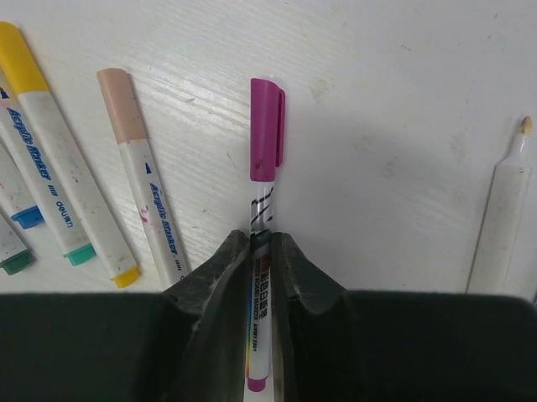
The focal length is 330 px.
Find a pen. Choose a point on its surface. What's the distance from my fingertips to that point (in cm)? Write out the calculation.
Where the fingertips would meet: at (260, 239), depth ≈ 14.9 cm
Pen: at (114, 81), depth ≈ 13.5 cm
Forward = object depth - fingertip depth = 13.5 - 14.9 = -1.4 cm
Right of the fingertips ≈ -6.0 cm
Down from the fingertips ≈ -6.7 cm
Distance = sqrt(forward^2 + right^2 + down^2) = sqrt((-1.4)^2 + (-6.0)^2 + (-6.7)^2) = 9.1 cm
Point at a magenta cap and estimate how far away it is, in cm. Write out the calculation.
Location: (267, 102)
Edges: (267, 181), (268, 80)
Size in pixels = sqrt((268 - 267)^2 + (181 - 80)^2) = 101 px
Actual size ≈ 4.0 cm
Distance = focal length * actual size / size in pixels = 330 * 4.0 / 101 = 13.1 cm
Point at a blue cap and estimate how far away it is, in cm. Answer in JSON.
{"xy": [28, 218], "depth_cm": 14.4}
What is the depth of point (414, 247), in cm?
15.0
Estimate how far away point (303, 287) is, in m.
0.08
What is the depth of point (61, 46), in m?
0.14
